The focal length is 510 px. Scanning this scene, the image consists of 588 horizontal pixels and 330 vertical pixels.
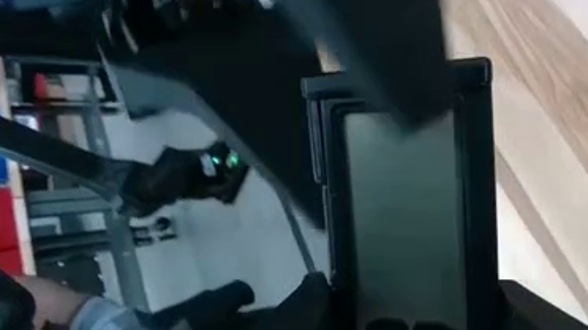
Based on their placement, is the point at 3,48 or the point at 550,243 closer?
the point at 550,243

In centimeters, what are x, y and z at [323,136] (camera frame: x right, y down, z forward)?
(0.6, -0.5, 9.5)

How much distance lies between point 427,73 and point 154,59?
9.4 centimetres

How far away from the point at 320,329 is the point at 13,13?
43.5 centimetres

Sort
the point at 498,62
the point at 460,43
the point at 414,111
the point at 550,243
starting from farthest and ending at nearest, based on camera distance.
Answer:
the point at 460,43
the point at 498,62
the point at 550,243
the point at 414,111

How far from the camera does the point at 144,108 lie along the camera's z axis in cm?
16.7

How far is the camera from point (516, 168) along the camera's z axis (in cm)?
33.7

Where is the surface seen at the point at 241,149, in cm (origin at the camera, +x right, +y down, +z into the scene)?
(-1.4, -0.4, 14.1)

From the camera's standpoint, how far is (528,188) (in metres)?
0.33

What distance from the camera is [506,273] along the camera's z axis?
345 millimetres

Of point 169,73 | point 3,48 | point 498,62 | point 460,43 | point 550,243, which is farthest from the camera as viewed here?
point 3,48

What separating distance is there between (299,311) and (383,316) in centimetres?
1.9

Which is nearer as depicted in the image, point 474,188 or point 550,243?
point 474,188

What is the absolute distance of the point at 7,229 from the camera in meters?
2.76

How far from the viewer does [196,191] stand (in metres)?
0.71

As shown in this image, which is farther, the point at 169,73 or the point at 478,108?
the point at 169,73

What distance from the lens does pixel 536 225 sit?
1.061ft

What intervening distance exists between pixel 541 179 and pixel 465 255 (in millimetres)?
263

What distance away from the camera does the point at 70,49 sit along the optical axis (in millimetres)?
462

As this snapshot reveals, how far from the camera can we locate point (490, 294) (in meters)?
0.09

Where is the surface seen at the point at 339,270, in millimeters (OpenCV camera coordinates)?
(9, 20, 95)

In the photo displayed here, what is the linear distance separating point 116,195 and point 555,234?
1.681ft

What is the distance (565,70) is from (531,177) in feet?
0.23
